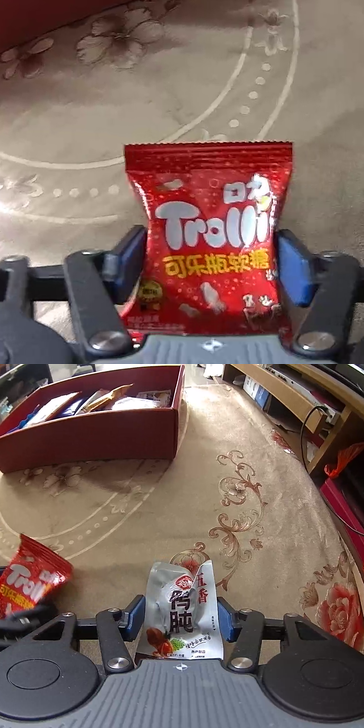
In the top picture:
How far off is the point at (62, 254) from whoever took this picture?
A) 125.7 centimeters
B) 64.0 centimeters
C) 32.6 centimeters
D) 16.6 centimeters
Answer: D
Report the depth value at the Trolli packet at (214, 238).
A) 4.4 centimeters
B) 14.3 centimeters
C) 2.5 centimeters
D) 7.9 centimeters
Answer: B
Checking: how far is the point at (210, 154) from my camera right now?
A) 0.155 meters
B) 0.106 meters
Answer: A
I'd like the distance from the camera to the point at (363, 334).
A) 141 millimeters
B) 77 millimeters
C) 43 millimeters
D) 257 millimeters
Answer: A
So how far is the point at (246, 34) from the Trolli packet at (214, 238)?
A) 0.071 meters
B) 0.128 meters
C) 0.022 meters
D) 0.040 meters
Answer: B
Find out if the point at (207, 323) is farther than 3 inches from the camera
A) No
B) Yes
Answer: B
